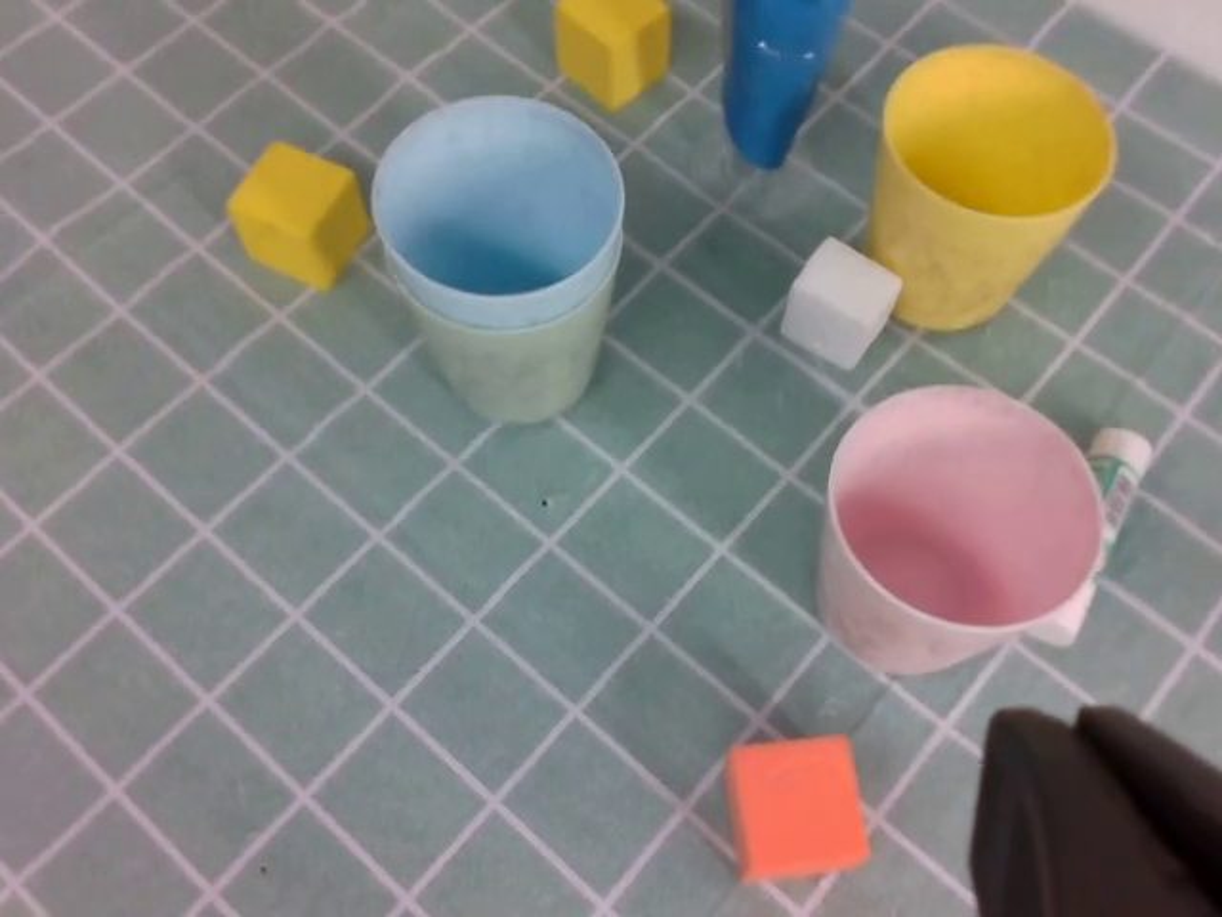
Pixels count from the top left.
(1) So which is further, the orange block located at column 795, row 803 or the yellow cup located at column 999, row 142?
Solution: The yellow cup.
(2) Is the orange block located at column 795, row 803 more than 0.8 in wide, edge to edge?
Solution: Yes.
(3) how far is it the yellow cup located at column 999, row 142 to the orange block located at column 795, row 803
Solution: 26.3 cm.
